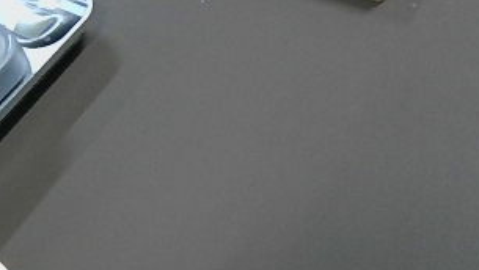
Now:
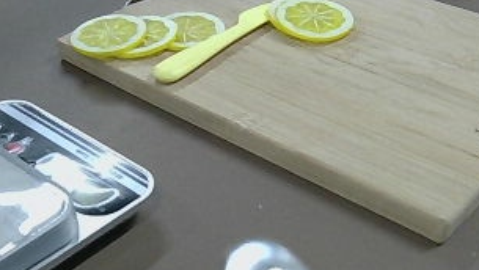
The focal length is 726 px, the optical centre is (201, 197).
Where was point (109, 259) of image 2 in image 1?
[67, 86]
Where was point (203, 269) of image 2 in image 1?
[158, 77]
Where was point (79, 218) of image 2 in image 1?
[27, 53]
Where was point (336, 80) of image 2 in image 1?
out of view
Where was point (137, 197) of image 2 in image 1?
[78, 18]
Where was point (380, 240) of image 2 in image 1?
[322, 10]
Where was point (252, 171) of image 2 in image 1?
out of view
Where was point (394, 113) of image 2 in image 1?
out of view
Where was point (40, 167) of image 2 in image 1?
out of view
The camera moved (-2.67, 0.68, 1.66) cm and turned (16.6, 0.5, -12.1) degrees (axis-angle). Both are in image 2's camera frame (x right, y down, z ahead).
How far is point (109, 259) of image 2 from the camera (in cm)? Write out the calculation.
Same point in image 1: (67, 86)
Lens distortion: small
Without the rotation = (67, 86) rotated by (-16.6, -0.5, 12.1) degrees = (65, 270)
Shift in x = 65 - 109 = -44 px
Pixels from centre = 65 - 201 = -136 px
Depth = (focal length × move right - pixels from centre × move ahead) / shift = (726 × (-2.67) - (-136) × 1.66) / (-44) = (-1938.42 - (-225.76)) / (-44) = -1712.66 / (-44) = 38.9 cm
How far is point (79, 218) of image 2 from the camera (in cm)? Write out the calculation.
Same point in image 1: (27, 53)
Lens distortion: small
Without the rotation = (27, 53) rotated by (-16.6, -0.5, 12.1) degrees = (36, 231)
Shift in x = 36 - 79 = -43 px
Pixels from centre = 36 - 201 = -165 px
Depth = (focal length × move right - pixels from centre × move ahead) / shift = (726 × (-2.67) - (-165) × 1.66) / (-43) = (-1938.42 - (-273.9)) / (-43) = -1664.52 / (-43) = 38.7 cm
